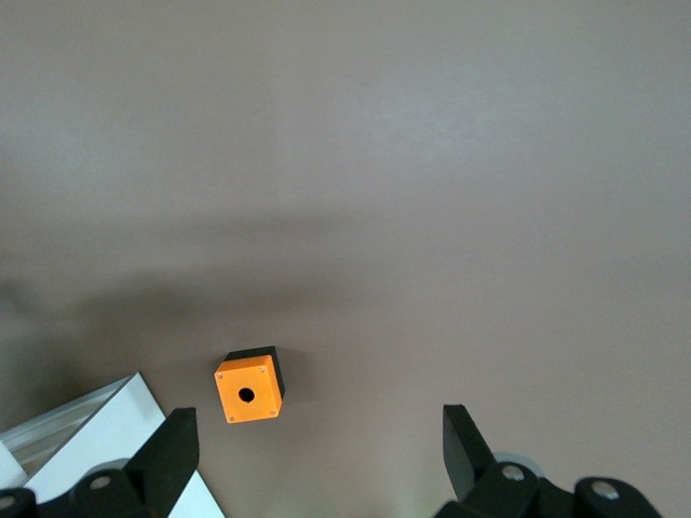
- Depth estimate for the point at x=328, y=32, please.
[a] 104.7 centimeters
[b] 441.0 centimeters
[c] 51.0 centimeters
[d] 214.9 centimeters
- [c] 51.0 centimeters
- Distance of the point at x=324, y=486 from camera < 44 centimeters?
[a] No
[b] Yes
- [a] No
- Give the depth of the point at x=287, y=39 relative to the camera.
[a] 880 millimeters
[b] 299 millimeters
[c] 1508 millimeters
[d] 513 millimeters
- [d] 513 millimeters
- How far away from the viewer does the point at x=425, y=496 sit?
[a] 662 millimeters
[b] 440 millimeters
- [a] 662 millimeters
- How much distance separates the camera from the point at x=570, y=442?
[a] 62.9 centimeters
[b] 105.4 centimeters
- [a] 62.9 centimeters
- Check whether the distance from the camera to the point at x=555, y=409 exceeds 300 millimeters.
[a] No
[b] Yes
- [b] Yes
